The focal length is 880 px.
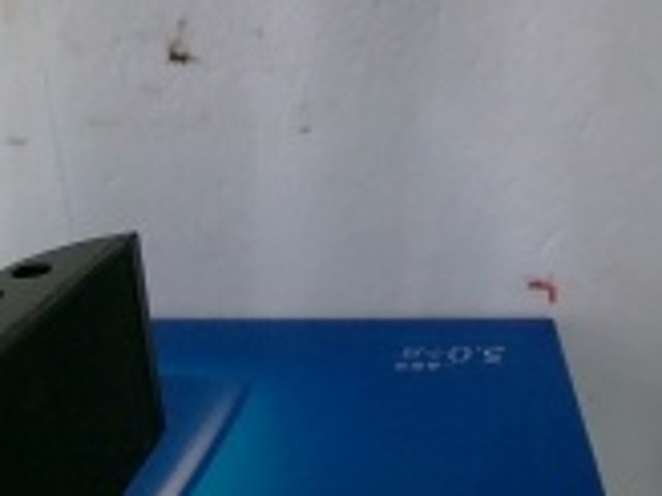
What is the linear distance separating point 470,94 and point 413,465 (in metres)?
0.117

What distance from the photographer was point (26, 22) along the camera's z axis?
27.6 centimetres

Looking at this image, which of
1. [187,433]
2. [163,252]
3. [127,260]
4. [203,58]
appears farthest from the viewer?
[163,252]

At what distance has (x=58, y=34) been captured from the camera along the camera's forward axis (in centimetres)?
27.6

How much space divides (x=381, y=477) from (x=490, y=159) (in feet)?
0.364

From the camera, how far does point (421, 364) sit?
25.9 centimetres

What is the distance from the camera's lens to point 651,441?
295 millimetres

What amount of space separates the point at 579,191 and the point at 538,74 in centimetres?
4.0

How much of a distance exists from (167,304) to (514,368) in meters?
0.116

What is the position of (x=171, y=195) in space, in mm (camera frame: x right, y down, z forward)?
(-48, -17, 287)

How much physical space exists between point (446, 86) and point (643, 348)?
0.111 metres

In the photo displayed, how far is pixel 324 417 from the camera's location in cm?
23.6

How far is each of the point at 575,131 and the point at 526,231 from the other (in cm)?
3.6

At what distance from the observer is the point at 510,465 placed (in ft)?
0.681

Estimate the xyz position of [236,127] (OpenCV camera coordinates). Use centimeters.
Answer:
(-2.8, -3.7, 27.9)

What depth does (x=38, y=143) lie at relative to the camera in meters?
0.287

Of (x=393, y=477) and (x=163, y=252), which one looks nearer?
(x=393, y=477)

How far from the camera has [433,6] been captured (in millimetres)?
260

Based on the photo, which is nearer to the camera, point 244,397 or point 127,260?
point 127,260

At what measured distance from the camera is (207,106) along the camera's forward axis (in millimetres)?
278

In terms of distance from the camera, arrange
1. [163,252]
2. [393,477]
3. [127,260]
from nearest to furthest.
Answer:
[127,260]
[393,477]
[163,252]

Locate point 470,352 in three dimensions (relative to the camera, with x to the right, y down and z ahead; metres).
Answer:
(0.043, 0.032, 0.264)

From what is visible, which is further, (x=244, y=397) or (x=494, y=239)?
(x=494, y=239)
